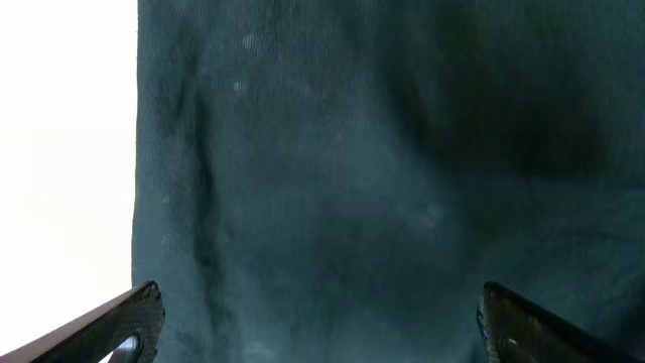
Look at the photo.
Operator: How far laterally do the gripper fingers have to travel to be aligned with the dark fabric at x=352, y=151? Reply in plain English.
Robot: Lining my fingers up with the dark fabric at x=352, y=151 takes a sideways move of 0.5 in right.
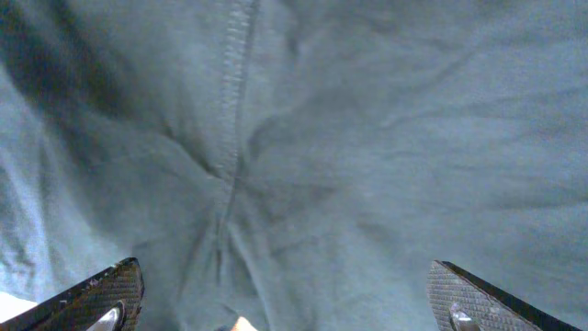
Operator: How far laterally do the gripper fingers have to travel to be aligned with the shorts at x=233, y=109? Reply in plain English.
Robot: Lining my fingers up with the shorts at x=233, y=109 takes a sideways move of 1.3 in left.
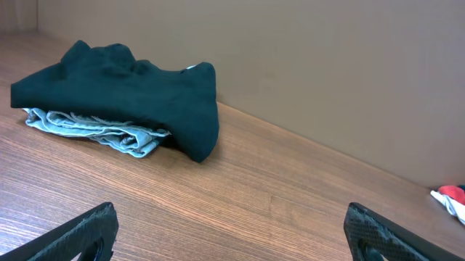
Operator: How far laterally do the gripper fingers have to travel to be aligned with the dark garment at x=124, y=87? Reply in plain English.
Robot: Lining my fingers up with the dark garment at x=124, y=87 takes a sideways move of 6.7 in left.
